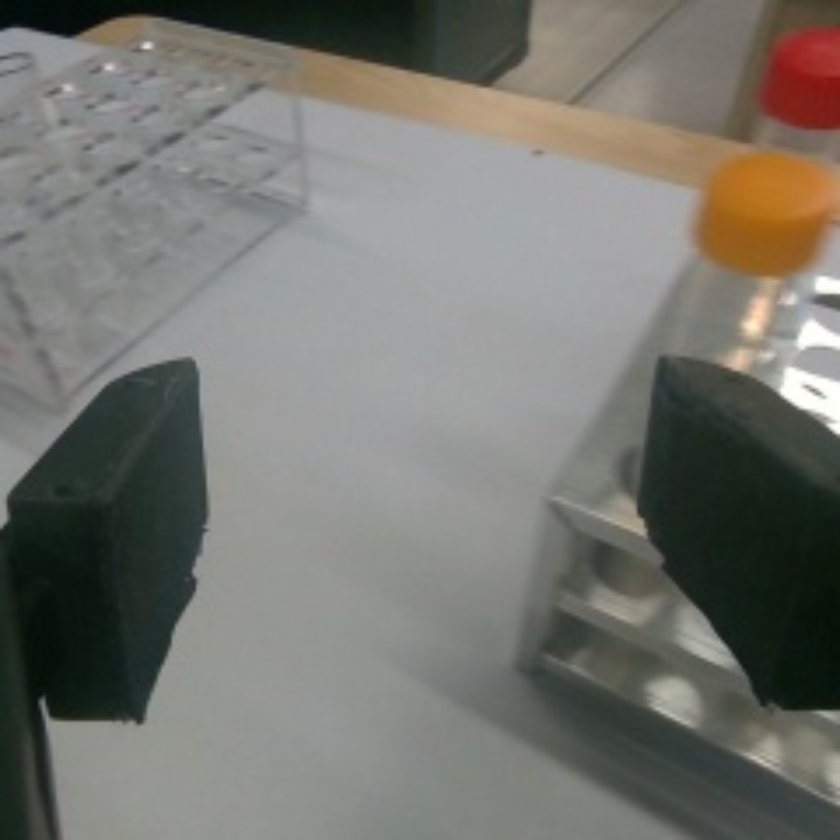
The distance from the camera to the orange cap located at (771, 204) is 0.12 m.
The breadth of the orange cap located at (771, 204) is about 0.02 m.
